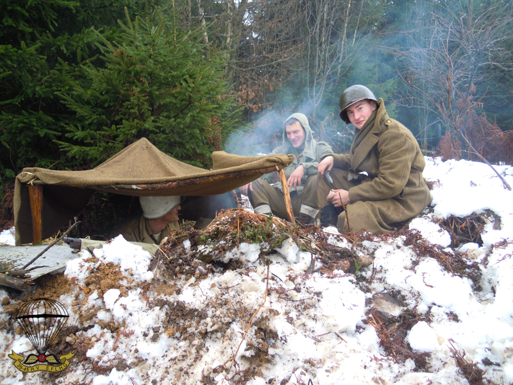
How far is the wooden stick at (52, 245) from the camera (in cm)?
169.0
